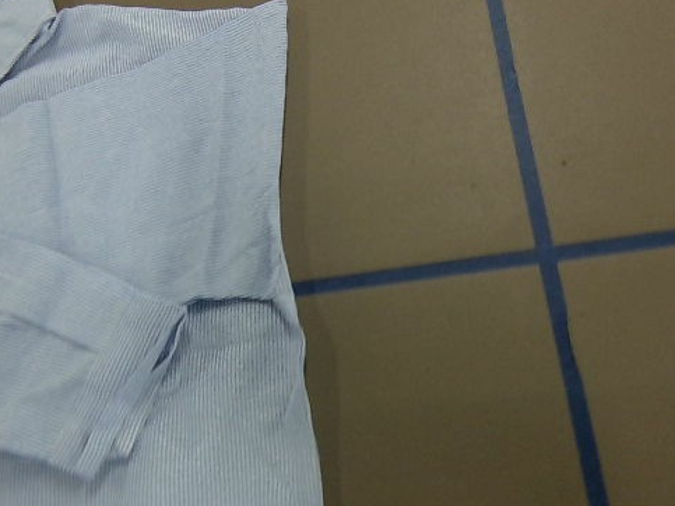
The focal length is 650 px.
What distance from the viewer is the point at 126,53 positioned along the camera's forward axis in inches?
19.11

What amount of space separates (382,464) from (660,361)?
15.8cm

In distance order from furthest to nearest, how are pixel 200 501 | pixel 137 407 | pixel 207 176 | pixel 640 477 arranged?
pixel 207 176, pixel 137 407, pixel 200 501, pixel 640 477

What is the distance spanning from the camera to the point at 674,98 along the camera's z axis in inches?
15.74

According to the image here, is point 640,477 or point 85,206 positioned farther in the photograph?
point 85,206

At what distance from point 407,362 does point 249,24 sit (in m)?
0.271

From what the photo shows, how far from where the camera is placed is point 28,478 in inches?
14.92

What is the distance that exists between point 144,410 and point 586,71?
1.128ft

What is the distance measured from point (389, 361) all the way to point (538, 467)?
0.316 ft

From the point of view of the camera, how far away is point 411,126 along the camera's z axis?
42.3cm

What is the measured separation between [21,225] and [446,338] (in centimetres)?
30.1

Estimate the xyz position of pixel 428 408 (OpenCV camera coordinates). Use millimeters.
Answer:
(50, 87, 358)

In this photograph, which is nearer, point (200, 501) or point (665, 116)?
point (200, 501)

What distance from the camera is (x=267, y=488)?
355mm

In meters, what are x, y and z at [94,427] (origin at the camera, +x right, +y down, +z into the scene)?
(-0.144, 0.103, 0.374)

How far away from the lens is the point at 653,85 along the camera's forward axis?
1.329 ft

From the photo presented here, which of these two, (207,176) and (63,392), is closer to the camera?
(63,392)

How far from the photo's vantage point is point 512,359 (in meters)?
0.361

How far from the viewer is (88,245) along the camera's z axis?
16.91 inches

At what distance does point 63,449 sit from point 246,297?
0.139 metres

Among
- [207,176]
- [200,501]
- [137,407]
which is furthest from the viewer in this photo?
[207,176]

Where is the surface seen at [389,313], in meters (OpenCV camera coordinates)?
(0.030, 0.036, 0.381)

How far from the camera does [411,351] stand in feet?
1.218
